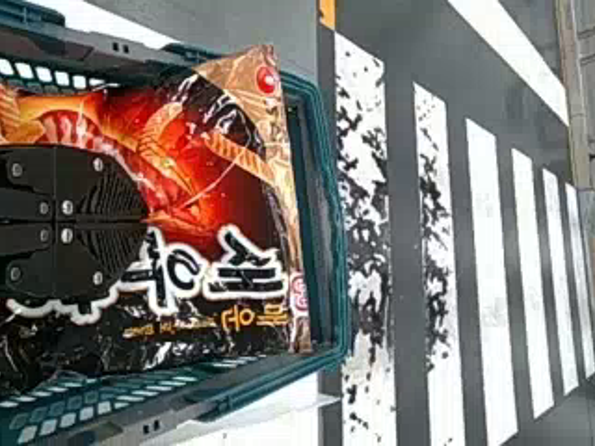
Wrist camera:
If you measured straight from point column 423, row 106 to point column 501, row 91 with a ruler, what would you get? 1.54 m
How far is point column 449, row 355 beyond point column 370, row 251 as seen from the camera? 0.46 m
Could you check which is nearer to the camera, point column 588, row 112 or point column 315, row 23? point column 315, row 23
From the camera, how far is point column 501, row 91? 3.55 m
Please tell me the depth of point column 423, row 106 as seen from the camera. 2.46 m
